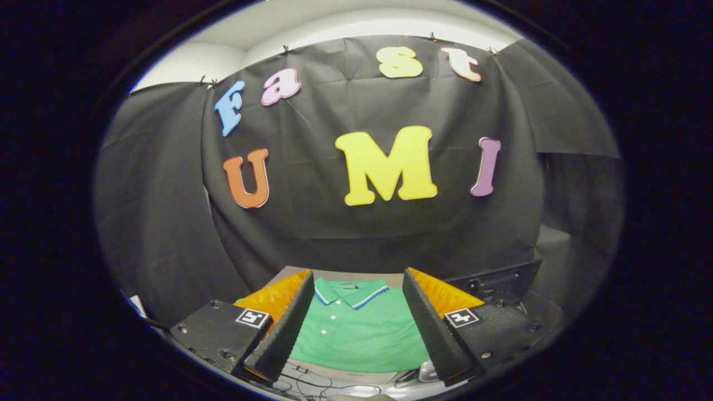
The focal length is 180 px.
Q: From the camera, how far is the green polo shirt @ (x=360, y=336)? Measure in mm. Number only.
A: 217
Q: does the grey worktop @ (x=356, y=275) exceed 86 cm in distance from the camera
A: no
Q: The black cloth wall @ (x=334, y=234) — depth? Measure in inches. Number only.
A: 29.6
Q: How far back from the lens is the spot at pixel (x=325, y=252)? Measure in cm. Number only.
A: 77.6
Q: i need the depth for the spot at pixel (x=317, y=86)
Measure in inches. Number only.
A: 22.8
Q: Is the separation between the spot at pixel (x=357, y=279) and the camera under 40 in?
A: yes
